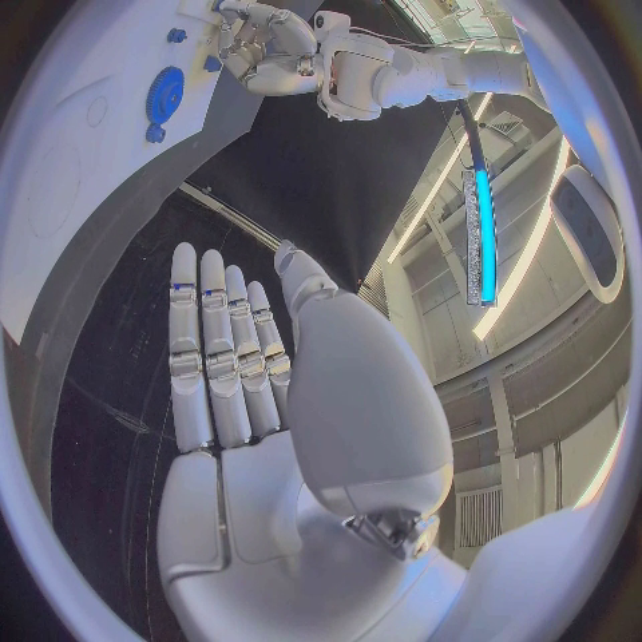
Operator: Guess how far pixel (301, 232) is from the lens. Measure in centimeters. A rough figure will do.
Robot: It's 111 centimeters away.
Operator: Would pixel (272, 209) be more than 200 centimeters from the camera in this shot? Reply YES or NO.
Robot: NO.
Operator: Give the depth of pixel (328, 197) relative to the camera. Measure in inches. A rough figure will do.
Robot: Somewhere near 40 inches.
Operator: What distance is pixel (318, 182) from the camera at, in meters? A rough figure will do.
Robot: Its depth is about 0.95 meters.
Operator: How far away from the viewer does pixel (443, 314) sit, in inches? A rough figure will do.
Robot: The depth is 93 inches.
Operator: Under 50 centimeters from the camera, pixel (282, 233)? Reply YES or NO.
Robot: NO.
